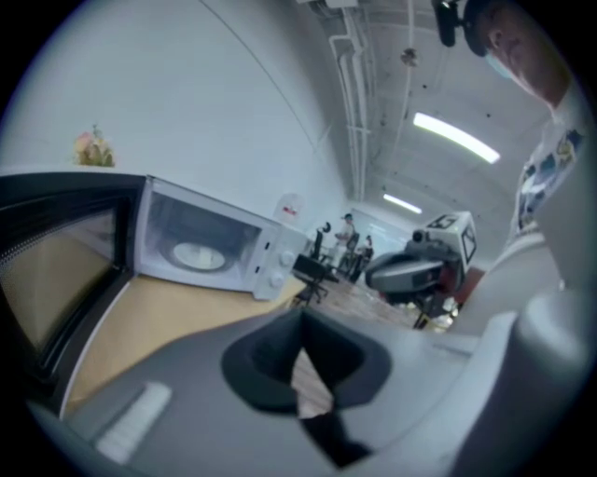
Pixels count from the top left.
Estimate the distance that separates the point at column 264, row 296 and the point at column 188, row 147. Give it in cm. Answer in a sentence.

Measured in 3D, the distance from the point at column 264, row 296 to the point at column 188, row 147 is 108 cm.

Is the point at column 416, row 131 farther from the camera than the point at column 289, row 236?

Yes.

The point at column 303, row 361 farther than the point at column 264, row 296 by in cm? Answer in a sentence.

The range offset of the point at column 303, row 361 beyond the point at column 264, row 296 is 53 cm.

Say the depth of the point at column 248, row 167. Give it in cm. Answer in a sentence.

From the lens, the point at column 248, row 167 is about 124 cm away.

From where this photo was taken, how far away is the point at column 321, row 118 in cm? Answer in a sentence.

The point at column 321, row 118 is at a depth of 180 cm.

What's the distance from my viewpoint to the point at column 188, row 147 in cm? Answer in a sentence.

The distance between the lens and the point at column 188, row 147 is 71 cm.

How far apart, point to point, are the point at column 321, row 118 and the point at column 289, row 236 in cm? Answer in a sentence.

The distance separating the point at column 321, row 118 and the point at column 289, row 236 is roughly 237 cm.

